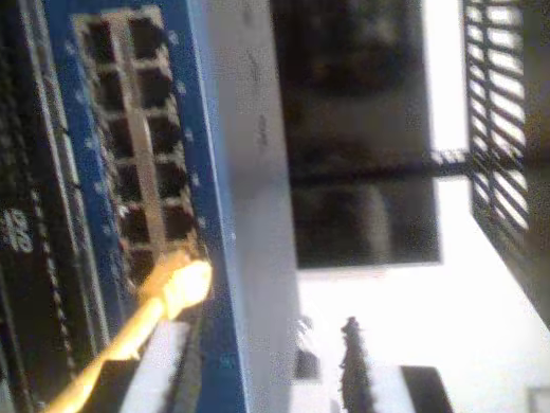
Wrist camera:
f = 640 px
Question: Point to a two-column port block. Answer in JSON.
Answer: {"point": [138, 147]}

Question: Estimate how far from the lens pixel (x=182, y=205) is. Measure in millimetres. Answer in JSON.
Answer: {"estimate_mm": 202}

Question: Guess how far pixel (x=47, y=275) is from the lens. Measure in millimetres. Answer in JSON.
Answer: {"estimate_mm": 199}

